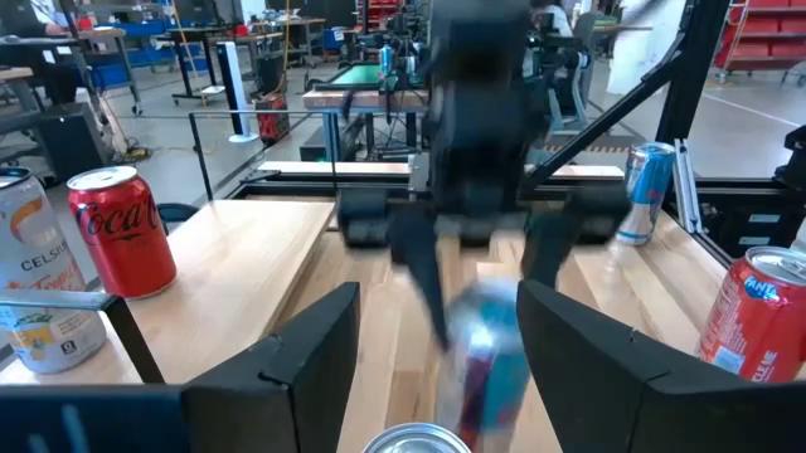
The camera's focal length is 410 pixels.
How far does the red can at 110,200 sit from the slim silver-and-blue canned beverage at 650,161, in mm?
591 millimeters
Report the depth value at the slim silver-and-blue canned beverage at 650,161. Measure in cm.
51.0 centimeters
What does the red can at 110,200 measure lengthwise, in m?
0.127 meters
